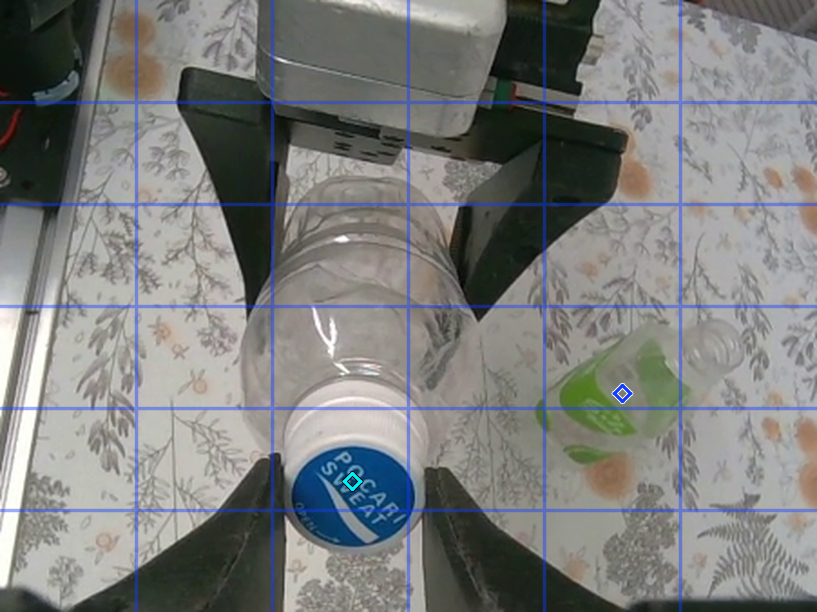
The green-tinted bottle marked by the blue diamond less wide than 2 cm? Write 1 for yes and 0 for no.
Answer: 0
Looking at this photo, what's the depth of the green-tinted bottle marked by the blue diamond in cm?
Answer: Maybe 40.5 cm.
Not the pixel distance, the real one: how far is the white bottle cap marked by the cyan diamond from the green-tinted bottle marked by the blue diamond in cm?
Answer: Best guess: 30.4 cm.
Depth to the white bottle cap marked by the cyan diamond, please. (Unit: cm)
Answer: I'd say 13.9 cm.
